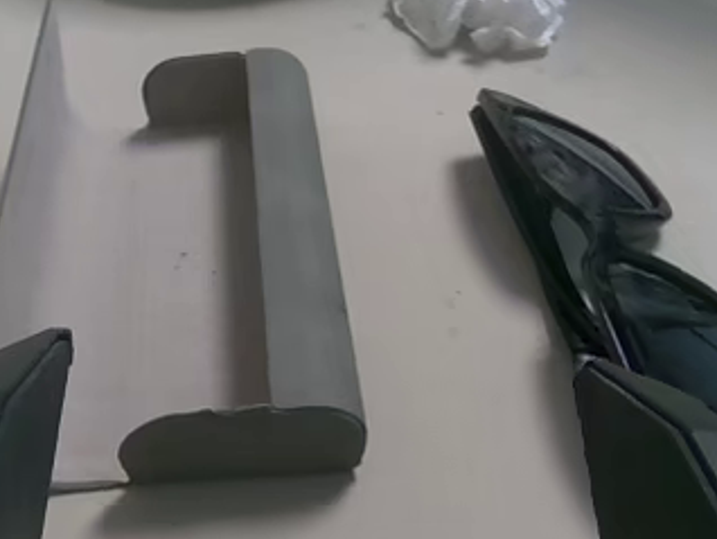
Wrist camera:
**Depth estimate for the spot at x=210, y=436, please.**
About 7.9 inches.

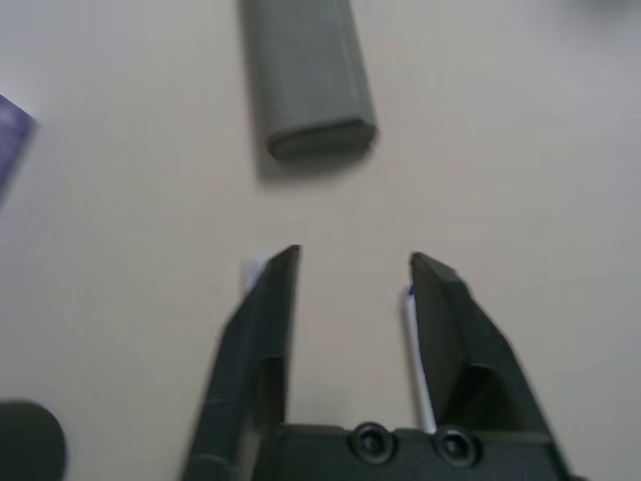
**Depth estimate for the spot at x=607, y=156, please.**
About 8.7 inches.

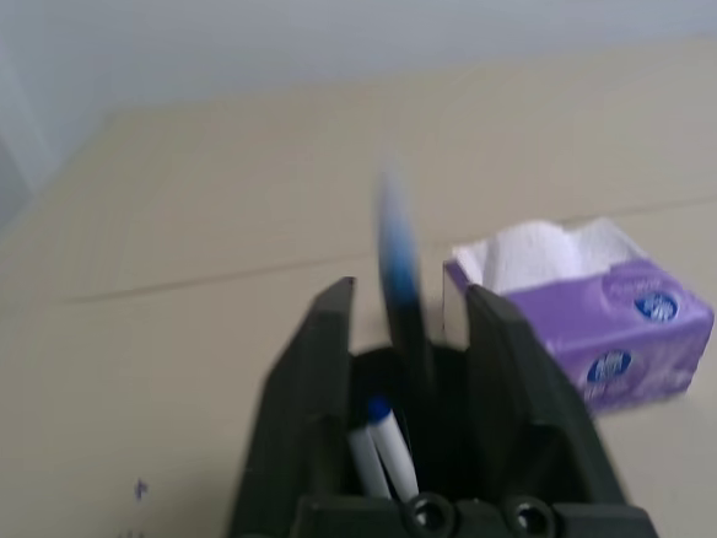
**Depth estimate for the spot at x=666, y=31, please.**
About 38.7 inches.

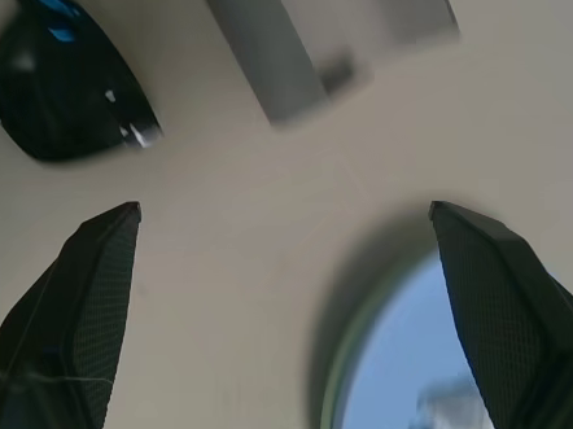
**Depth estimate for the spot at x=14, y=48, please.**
About 7.2 inches.

